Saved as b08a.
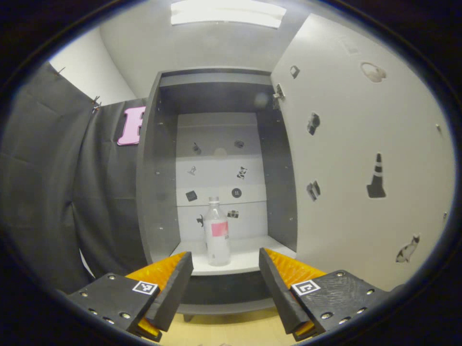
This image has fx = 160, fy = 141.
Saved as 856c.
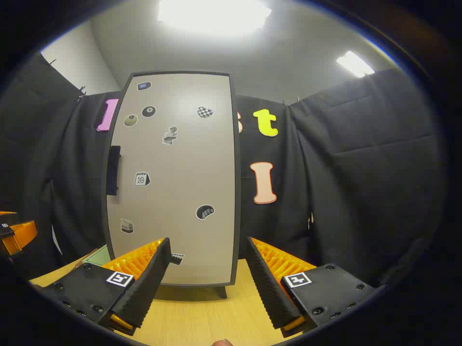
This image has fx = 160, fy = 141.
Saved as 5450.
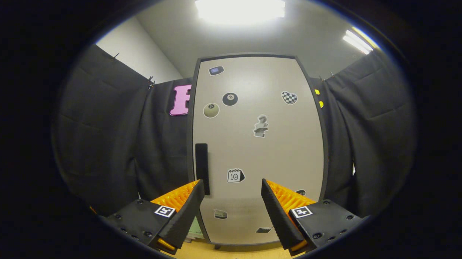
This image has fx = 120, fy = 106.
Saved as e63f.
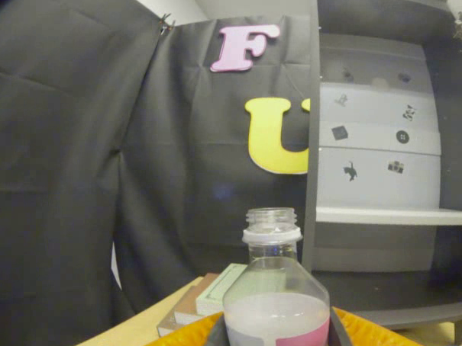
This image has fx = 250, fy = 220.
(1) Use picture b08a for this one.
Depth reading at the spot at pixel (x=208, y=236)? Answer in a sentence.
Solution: From where the picture was taken, the spot at pixel (x=208, y=236) is about 34.9 cm away.
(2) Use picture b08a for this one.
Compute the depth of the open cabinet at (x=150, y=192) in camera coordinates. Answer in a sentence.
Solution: Seen from the camera, the open cabinet at (x=150, y=192) lies at a depth of 33.7 cm.
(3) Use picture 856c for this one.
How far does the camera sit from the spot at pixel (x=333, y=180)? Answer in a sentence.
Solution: From the look of it, the spot at pixel (x=333, y=180) is 79.1 cm from the camera.
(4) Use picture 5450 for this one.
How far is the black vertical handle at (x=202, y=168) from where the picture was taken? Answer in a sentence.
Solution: From the lens, the black vertical handle at (x=202, y=168) is about 26.1 cm away.
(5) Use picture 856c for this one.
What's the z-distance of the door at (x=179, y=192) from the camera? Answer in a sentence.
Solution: Measured from the camera, the door at (x=179, y=192) is 37.0 cm away.
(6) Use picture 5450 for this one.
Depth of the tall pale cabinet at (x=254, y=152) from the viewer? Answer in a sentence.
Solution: The camera sees the tall pale cabinet at (x=254, y=152) at a depth of 27.2 cm.
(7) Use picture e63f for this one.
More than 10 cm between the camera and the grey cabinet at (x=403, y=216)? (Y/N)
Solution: Y
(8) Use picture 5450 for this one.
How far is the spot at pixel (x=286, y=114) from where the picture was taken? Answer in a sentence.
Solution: The distance from the camera to the spot at pixel (x=286, y=114) comes out to 28.1 cm.
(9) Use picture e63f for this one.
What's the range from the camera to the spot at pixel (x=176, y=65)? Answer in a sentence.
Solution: Looking through the camera, the spot at pixel (x=176, y=65) is about 104.1 cm away.
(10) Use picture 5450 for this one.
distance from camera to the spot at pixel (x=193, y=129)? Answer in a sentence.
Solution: The picture puts the spot at pixel (x=193, y=129) at a depth of 29.8 cm.
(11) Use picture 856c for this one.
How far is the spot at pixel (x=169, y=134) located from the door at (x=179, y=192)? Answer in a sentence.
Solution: A string stretched from the spot at pixel (x=169, y=134) to the door at (x=179, y=192) would measure 17.2 cm.
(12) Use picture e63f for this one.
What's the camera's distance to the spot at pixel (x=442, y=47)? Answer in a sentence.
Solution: From where the picture was taken, the spot at pixel (x=442, y=47) is about 40.7 cm away.
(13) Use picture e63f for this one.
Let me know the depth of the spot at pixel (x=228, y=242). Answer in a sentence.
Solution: Seen from the camera, the spot at pixel (x=228, y=242) lies at a depth of 87.5 cm.
